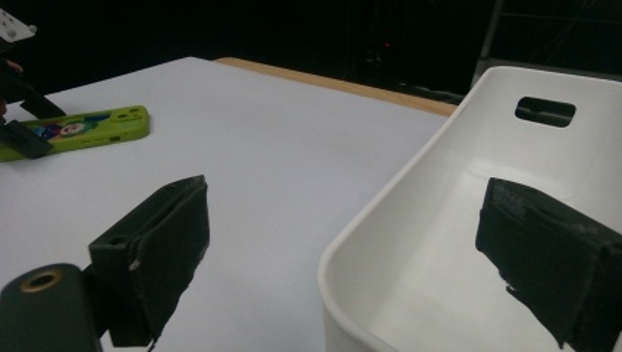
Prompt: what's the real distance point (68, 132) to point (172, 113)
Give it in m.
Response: approx. 0.117 m

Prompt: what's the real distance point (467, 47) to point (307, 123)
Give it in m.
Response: approx. 1.909 m

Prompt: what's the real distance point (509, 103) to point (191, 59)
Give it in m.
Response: approx. 0.587 m

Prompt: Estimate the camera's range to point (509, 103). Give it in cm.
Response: approx. 27.5 cm

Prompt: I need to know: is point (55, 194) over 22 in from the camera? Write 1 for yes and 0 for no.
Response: 0

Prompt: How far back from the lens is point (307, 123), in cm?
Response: approx. 39.6 cm

